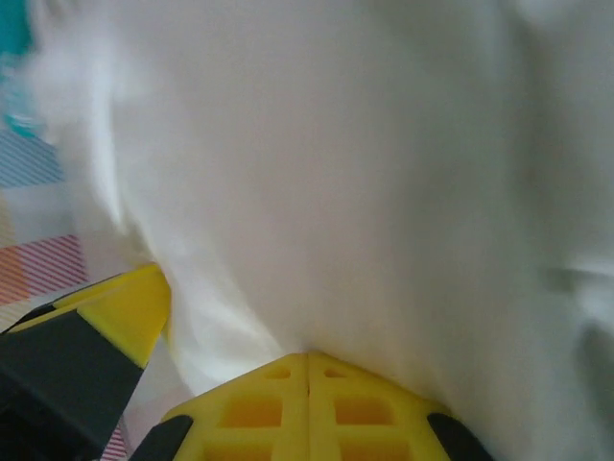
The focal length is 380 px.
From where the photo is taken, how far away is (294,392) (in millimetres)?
71

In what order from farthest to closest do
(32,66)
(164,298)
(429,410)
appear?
(32,66), (164,298), (429,410)

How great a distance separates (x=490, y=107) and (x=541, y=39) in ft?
0.042

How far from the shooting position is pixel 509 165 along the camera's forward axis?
0.234 feet

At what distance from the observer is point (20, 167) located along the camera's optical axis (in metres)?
0.581

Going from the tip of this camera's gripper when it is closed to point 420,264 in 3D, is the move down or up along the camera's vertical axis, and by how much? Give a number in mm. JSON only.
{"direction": "up", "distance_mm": 28}

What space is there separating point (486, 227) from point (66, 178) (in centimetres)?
58.5

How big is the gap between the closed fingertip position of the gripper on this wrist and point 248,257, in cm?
3.9

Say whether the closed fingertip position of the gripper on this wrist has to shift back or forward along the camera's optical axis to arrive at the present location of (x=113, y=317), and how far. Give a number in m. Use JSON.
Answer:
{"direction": "forward", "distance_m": 0.057}

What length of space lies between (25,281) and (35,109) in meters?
0.339

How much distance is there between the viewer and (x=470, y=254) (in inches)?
2.91

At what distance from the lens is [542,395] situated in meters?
0.068

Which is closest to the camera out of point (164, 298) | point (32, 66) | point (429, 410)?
point (429, 410)

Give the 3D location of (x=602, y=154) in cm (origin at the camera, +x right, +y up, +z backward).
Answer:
(5.0, 1.3, -6.2)

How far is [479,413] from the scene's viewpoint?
7.3 centimetres

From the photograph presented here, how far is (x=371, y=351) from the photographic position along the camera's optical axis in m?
0.087

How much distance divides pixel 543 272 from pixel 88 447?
170 mm

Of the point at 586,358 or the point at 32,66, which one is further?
the point at 32,66

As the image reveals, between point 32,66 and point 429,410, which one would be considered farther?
point 32,66

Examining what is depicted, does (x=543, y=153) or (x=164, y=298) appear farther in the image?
(x=164, y=298)

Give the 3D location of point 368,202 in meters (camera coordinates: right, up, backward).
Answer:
(0.015, 0.007, -0.084)

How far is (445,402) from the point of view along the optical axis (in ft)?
0.251

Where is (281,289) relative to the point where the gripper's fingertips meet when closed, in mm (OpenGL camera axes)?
(-7, 19, -13)

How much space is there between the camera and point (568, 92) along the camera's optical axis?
0.211 ft

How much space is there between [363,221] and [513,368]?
0.134 feet

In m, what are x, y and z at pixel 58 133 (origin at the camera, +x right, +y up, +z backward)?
(-0.296, 0.120, -0.453)

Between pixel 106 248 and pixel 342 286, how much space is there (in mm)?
388
